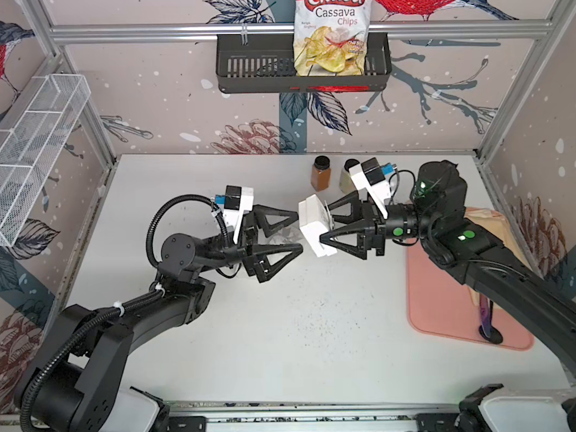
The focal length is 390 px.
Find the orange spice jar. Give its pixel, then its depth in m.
(321, 167), 1.073 m
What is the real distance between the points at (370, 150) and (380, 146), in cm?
3.6
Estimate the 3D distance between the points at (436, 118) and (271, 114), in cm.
49.2
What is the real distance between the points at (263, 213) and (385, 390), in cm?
46.1
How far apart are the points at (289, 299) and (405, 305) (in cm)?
27.0
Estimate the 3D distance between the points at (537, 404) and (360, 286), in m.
0.445
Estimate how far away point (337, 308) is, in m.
0.915
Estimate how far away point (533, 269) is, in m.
1.028
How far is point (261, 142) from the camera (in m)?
1.243
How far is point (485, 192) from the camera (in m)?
1.152
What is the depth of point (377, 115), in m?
1.176
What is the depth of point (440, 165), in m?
0.600
